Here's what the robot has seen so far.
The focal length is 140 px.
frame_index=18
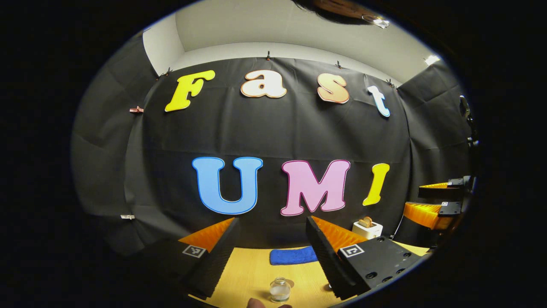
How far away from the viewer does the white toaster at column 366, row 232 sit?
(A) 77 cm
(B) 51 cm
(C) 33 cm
(B) 51 cm
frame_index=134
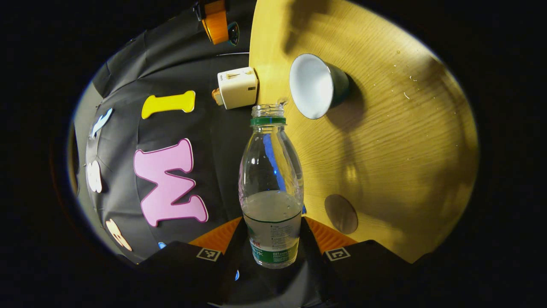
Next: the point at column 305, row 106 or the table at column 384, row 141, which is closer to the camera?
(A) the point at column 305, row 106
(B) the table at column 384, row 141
(B) the table at column 384, row 141
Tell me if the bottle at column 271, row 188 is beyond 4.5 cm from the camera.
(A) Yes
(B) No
(A) Yes
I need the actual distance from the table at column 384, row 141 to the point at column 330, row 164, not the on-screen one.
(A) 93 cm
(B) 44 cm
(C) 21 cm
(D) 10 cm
(D) 10 cm
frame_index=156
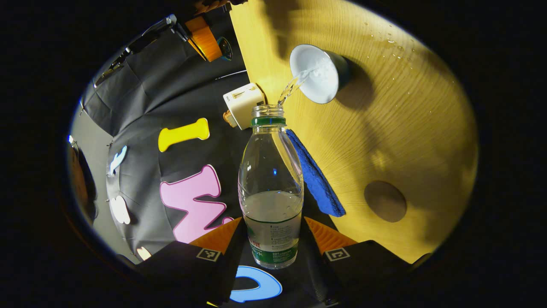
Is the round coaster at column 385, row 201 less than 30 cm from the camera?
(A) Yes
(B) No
(A) Yes
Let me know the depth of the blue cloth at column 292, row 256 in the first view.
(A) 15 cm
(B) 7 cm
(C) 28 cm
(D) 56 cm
(D) 56 cm
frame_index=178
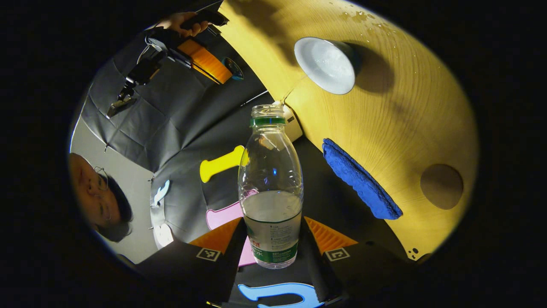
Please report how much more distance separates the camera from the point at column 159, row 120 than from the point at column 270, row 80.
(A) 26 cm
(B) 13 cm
(A) 26 cm
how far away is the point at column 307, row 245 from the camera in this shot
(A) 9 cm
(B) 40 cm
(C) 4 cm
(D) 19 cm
(A) 9 cm
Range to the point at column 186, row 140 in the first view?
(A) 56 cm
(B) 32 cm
(A) 56 cm
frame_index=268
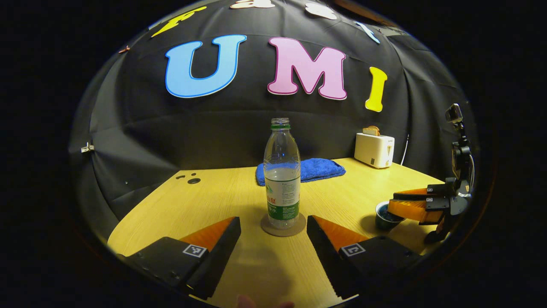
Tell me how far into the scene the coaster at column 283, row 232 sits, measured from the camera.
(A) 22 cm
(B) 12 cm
(A) 22 cm
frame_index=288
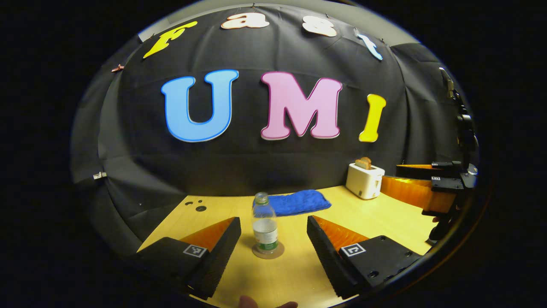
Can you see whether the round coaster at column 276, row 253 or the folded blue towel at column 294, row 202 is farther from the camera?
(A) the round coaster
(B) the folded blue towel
(B) the folded blue towel
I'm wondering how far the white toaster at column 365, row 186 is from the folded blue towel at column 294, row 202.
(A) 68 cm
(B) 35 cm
(B) 35 cm
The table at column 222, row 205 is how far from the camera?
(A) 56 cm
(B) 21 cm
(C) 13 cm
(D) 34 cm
(A) 56 cm
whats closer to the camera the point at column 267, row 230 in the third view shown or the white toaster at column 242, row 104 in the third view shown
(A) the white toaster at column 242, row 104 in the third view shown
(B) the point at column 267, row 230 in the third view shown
(B) the point at column 267, row 230 in the third view shown
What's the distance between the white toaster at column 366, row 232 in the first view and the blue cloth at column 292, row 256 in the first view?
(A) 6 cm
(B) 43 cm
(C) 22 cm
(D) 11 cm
(B) 43 cm
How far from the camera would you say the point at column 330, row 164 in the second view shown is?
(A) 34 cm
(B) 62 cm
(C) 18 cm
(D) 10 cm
(C) 18 cm
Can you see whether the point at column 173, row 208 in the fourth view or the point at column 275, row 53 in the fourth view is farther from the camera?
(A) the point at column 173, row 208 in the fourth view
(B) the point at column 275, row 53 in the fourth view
(A) the point at column 173, row 208 in the fourth view
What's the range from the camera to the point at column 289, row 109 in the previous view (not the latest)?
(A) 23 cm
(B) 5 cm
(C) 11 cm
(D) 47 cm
(D) 47 cm
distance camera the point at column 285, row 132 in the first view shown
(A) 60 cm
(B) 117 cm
(A) 60 cm
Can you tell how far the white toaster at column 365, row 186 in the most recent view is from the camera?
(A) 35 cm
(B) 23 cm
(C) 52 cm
(C) 52 cm
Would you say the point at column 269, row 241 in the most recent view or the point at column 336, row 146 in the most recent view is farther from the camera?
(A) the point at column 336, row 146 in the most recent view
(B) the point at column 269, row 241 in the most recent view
(A) the point at column 336, row 146 in the most recent view
